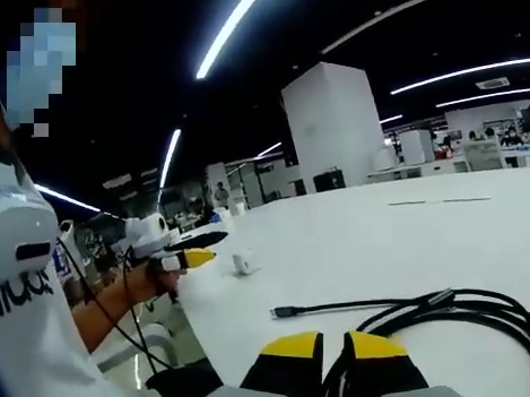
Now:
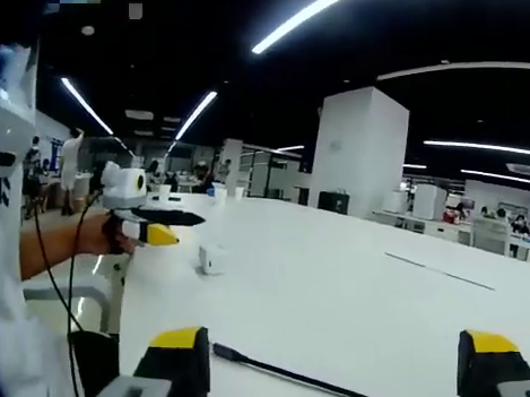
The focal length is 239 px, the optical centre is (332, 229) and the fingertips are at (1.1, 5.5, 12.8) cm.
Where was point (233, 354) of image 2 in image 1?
[292, 310]
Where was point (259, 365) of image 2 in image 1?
[312, 309]
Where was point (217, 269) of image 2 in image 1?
[254, 266]
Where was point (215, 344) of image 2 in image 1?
[275, 309]
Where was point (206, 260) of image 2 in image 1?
[242, 263]
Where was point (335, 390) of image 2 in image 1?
[369, 304]
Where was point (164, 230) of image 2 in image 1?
[200, 250]
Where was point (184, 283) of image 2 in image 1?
[232, 289]
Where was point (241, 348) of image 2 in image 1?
[296, 306]
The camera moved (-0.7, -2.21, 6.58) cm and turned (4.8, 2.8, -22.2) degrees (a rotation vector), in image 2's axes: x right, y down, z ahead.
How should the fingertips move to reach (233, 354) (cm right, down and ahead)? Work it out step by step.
Same point in image 1: (292, 310)
Lens distortion: too large to triangulate
Estimated depth ≈ 15.9 cm
Right of the camera ≈ -7.9 cm
Down from the camera ≈ 9.9 cm
From the fingertips = (right, down, depth) − fingertips = (-7.9, 9.9, 15.9) − (1.1, 5.5, 12.8) = (-9.0, 4.4, 3.1) cm
Would the fingertips close on that exact spot? no
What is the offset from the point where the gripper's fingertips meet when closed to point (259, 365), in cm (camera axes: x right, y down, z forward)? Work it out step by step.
Same point in image 1: (312, 309)
Lens distortion: too large to triangulate
Estimated depth ≈ 15.8 cm
Right of the camera ≈ -5.7 cm
Down from the camera ≈ 10.6 cm
From the fingertips = (right, down, depth) − fingertips = (-5.7, 10.6, 15.8) − (1.1, 5.5, 12.8) = (-6.8, 5.1, 3.0) cm
Would the fingertips close on that exact spot? no
